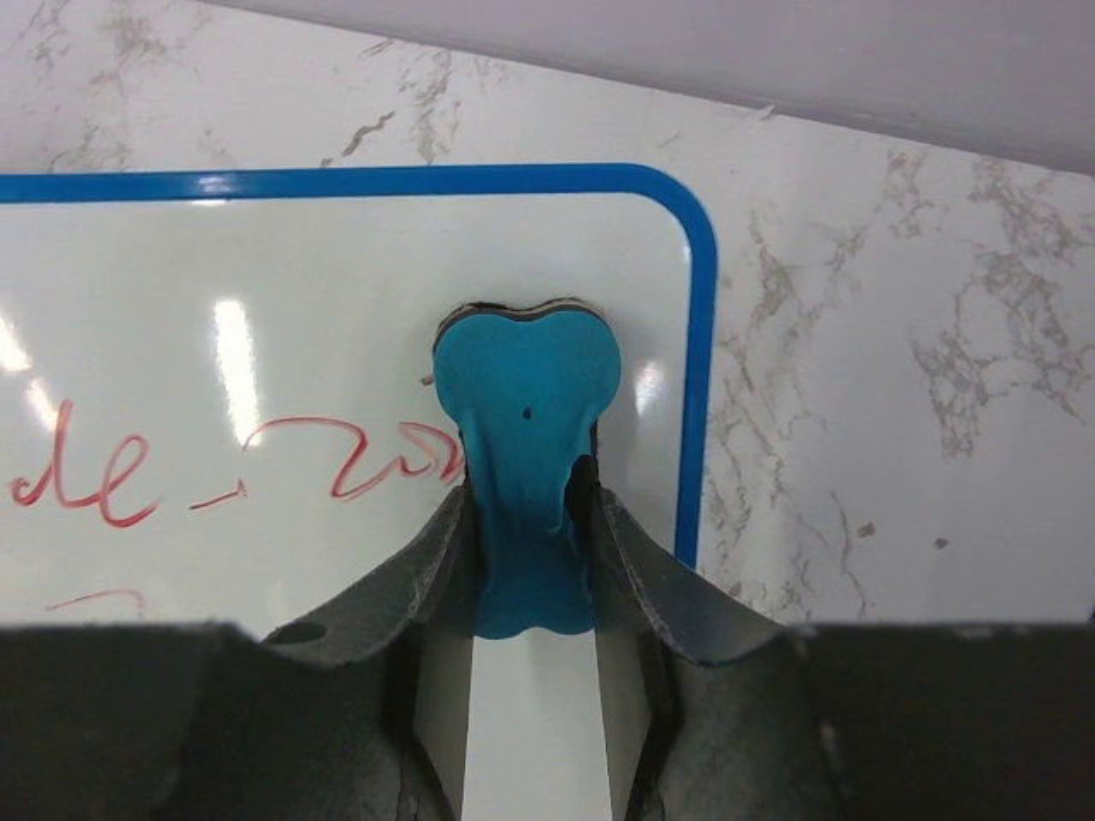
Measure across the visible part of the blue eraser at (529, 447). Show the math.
Actual span ≈ 6.6 cm
Edges: (524, 309), (537, 626)
Apparent span = √((537 − 524)² + (626 − 309)²) = 317 px
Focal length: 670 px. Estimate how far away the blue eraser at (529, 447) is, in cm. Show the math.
Depth = focal length × actual span ÷ apparent span = 670 × 6.6 ÷ 317 = 13.9 cm
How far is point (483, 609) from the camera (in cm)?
13.8
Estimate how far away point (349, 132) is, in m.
0.313
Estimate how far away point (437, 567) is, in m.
0.100
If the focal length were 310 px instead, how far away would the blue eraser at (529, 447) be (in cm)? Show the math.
Depth = focal length × actual span ÷ apparent span = 310 × 6.6 ÷ 317 = 6.5 cm
